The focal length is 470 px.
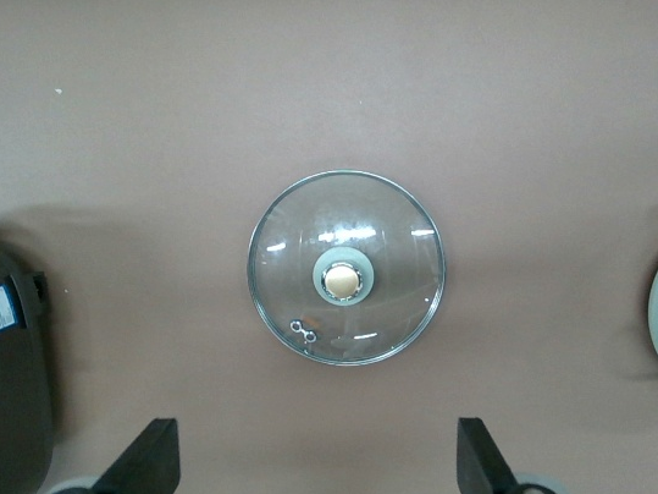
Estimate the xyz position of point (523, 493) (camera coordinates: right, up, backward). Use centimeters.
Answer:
(4.3, -5.5, -10.2)

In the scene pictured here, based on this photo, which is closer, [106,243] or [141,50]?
[141,50]

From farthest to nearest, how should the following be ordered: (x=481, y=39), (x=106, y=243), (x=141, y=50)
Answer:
(x=106, y=243)
(x=141, y=50)
(x=481, y=39)

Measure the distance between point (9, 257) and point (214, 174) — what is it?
0.265 metres

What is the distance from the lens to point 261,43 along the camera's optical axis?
548 millimetres

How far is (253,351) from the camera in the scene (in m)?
0.600

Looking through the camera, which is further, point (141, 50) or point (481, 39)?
point (141, 50)

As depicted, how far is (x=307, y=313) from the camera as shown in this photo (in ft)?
1.927

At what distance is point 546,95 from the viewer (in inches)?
20.70

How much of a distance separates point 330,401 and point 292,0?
482mm

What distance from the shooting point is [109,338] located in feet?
2.021

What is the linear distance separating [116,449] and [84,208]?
320 millimetres

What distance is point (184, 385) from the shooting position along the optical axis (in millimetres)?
615

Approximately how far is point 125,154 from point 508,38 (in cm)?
46.8

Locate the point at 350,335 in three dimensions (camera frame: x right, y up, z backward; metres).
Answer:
(0.028, -0.110, -0.586)

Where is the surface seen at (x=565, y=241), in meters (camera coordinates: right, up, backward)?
(0.280, 0.007, -0.546)

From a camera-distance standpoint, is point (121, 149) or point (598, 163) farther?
point (121, 149)

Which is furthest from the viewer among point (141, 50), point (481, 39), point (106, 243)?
point (106, 243)

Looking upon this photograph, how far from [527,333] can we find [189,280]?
42.1cm

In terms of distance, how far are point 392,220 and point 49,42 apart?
0.457 meters

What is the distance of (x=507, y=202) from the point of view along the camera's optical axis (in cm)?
54.6

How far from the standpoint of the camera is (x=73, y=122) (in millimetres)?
581

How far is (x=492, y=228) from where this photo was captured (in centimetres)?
55.2
